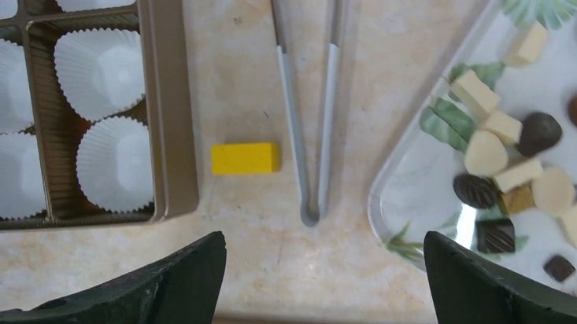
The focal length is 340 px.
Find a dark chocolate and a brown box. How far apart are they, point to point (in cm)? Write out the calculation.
Dark chocolate: pixel (494, 231), depth ≈ 26.7 cm
Brown box: pixel (40, 23), depth ≈ 25.6 cm
Difference in the image plane ≈ 38.5 cm
Depth difference = 26.7 − 25.6 = 1.1 cm
Straight-line distance = √(difference in the image plane² + depth difference²) = √(38.5² + 1.1²) = 38.5 cm
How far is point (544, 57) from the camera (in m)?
0.265
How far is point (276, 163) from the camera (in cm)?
28.4
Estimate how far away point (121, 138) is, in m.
0.298
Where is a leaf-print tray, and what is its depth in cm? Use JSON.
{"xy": [416, 206], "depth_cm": 28.6}
